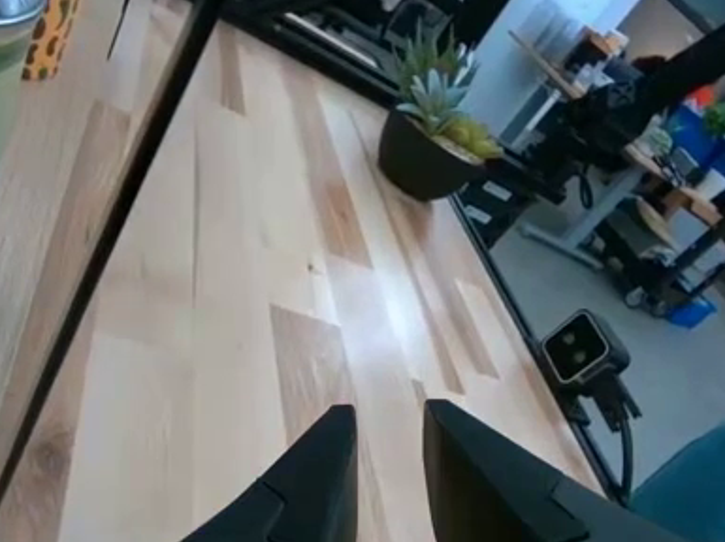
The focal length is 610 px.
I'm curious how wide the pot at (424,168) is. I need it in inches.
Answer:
2.2in.
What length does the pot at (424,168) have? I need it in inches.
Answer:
3.4in.
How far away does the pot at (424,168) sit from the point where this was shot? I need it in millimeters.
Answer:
549mm.
